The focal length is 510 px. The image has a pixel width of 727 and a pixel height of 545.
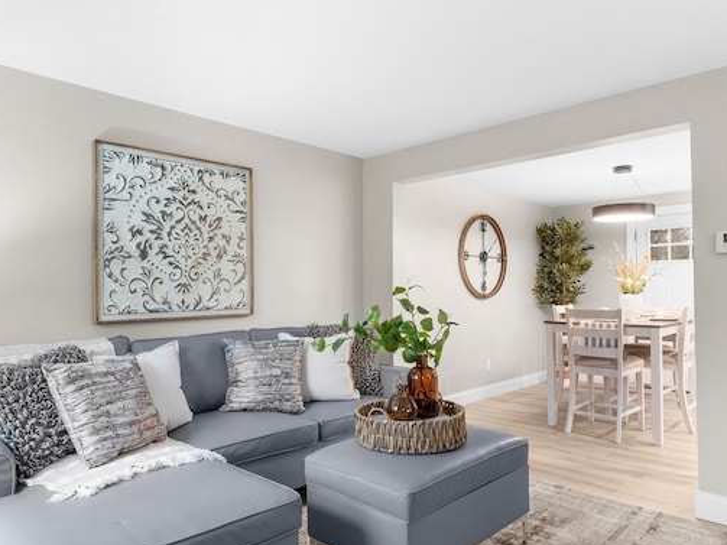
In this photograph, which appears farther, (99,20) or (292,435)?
(292,435)

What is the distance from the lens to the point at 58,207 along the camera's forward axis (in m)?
2.83

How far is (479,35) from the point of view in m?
2.38

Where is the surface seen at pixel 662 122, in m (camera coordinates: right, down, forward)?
(1.67, -0.84, 2.90)

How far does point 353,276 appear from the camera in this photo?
448 cm

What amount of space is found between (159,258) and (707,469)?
3.30 meters

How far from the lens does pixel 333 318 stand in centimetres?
429

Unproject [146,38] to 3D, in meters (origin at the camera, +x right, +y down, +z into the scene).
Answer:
(-1.00, -1.08, 2.39)

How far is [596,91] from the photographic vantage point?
10.0ft

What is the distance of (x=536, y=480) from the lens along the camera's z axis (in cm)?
314

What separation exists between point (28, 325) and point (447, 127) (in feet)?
9.53

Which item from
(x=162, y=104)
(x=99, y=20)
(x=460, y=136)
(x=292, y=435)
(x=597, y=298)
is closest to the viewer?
(x=99, y=20)

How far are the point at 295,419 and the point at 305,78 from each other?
6.12 feet

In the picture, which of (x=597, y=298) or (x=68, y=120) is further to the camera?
(x=597, y=298)

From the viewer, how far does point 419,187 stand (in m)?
4.89

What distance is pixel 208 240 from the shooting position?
342 cm

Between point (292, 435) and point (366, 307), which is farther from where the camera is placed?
point (366, 307)

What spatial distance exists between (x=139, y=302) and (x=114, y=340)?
1.35 ft

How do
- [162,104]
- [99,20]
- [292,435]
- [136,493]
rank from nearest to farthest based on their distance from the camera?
[136,493]
[99,20]
[292,435]
[162,104]

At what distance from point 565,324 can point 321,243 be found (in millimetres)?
2146

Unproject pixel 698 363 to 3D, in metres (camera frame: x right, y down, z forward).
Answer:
(1.80, 0.49, 2.76)

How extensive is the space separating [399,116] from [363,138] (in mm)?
544

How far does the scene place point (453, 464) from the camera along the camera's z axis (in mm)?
1968
